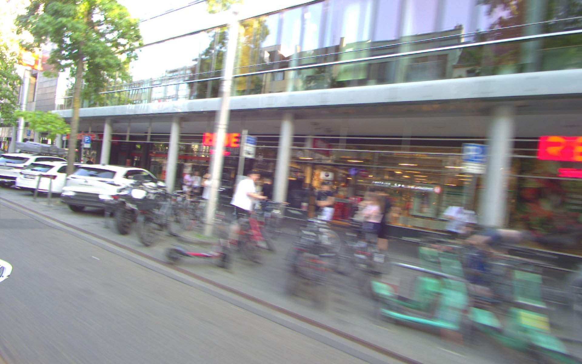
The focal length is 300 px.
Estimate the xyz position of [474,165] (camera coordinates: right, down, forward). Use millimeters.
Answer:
(4297, -565, 7054)

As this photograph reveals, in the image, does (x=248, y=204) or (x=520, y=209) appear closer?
(x=248, y=204)

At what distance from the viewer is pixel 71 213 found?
948cm

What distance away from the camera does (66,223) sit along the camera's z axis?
26.1ft

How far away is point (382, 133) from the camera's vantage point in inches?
449

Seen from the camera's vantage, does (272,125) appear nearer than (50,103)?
Yes

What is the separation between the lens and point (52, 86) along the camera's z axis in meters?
21.3

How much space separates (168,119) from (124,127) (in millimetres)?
5932

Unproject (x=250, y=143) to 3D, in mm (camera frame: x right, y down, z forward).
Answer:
(-1473, -1582, 10622)

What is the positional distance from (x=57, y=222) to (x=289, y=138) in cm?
725

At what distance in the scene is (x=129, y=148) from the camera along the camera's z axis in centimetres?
2362

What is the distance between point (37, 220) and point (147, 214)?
3865 mm

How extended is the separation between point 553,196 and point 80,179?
14293 mm

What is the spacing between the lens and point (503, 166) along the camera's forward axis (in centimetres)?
728

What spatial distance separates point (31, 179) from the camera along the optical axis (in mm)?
11681

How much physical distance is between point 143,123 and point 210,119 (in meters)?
5.58

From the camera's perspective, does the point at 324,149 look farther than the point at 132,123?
No

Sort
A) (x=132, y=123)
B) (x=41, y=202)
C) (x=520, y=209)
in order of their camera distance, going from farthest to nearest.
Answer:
(x=132, y=123) > (x=41, y=202) > (x=520, y=209)

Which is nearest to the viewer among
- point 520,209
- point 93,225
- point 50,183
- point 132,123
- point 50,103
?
point 93,225

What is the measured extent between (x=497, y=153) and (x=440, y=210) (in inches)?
197

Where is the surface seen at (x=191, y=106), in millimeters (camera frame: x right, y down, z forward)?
(-4377, -3507, 12951)

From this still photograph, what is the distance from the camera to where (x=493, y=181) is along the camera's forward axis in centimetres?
733

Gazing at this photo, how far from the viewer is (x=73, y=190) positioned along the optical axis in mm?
8988
